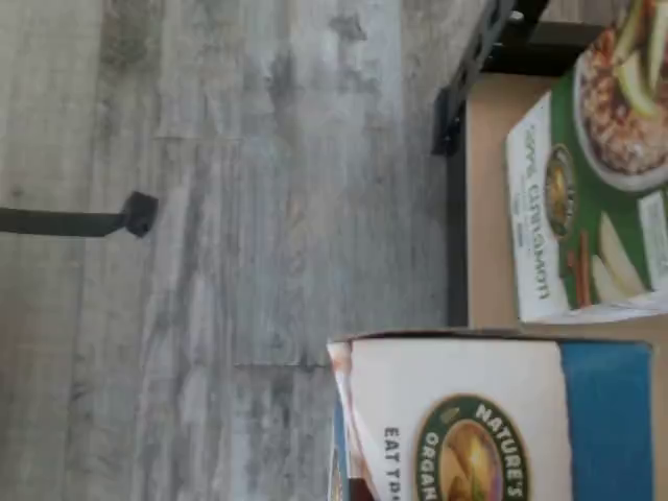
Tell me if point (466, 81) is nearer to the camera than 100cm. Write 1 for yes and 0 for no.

1

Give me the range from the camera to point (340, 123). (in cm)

51.2cm.

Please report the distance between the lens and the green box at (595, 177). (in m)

0.296m.

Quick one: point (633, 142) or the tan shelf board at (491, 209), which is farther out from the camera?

The tan shelf board at (491, 209).

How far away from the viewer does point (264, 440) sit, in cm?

46.1cm.

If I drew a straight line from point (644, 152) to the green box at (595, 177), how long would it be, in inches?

1.6in.

